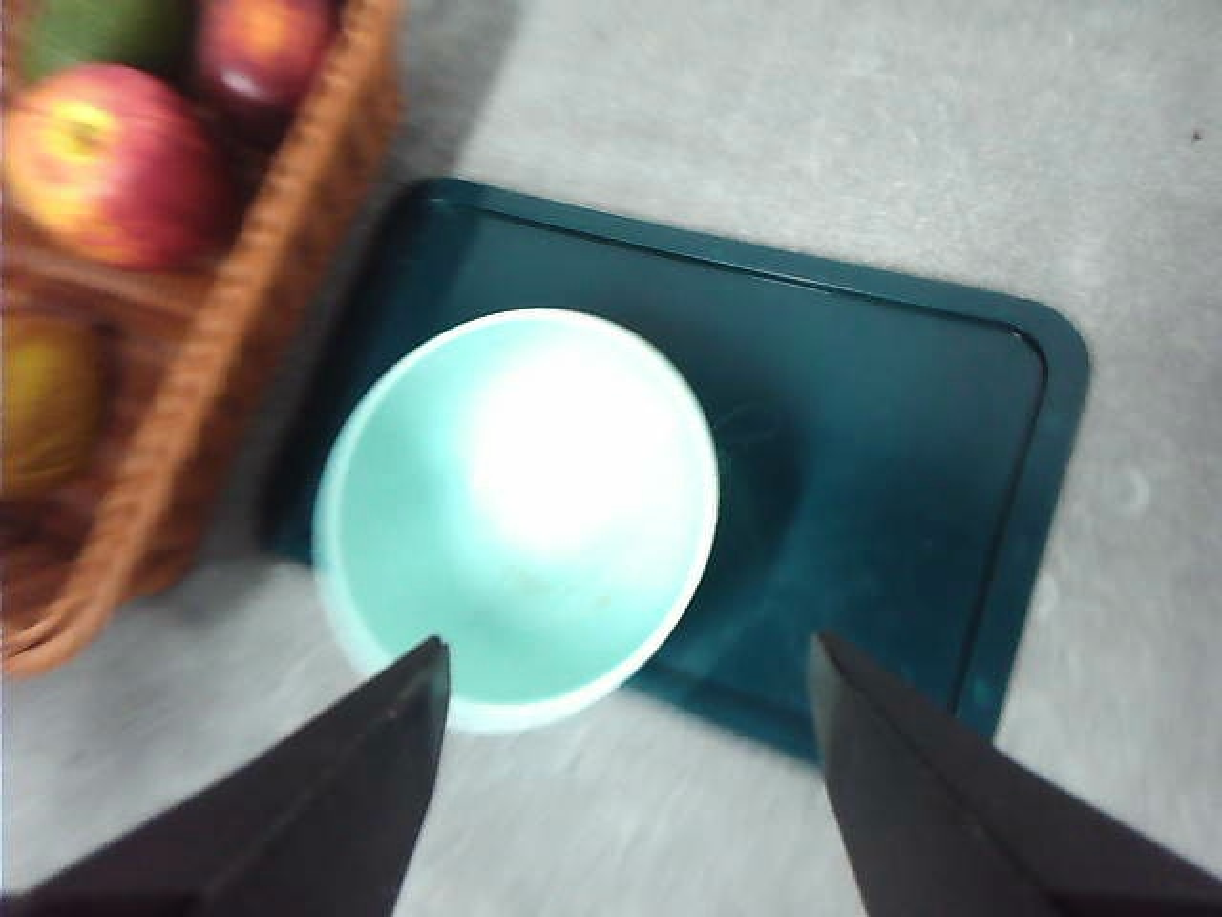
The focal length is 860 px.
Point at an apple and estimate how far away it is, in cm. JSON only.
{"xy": [102, 167], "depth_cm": 30.0}
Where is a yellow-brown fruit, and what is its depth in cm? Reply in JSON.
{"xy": [42, 402], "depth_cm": 30.9}
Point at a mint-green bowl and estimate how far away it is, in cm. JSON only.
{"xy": [518, 512], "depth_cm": 30.7}
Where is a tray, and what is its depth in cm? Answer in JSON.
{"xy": [898, 480], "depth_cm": 28.1}
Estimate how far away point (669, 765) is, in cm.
27.9
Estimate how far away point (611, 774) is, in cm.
28.3
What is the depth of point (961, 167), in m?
0.31
